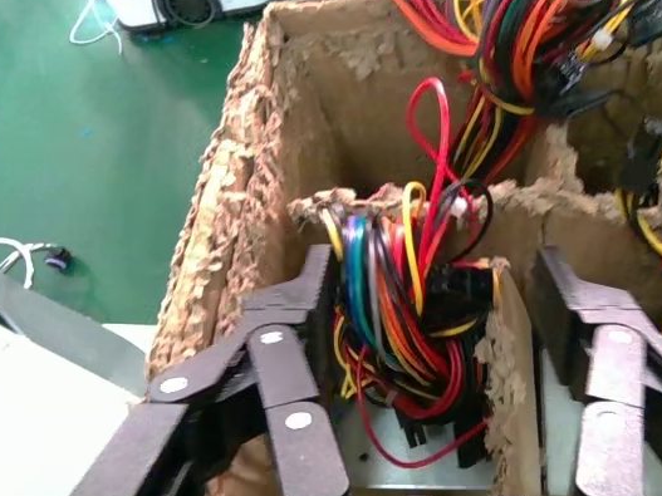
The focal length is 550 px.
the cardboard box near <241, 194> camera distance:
19 cm
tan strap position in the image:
not in view
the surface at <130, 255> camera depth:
148 cm
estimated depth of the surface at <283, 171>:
21 cm
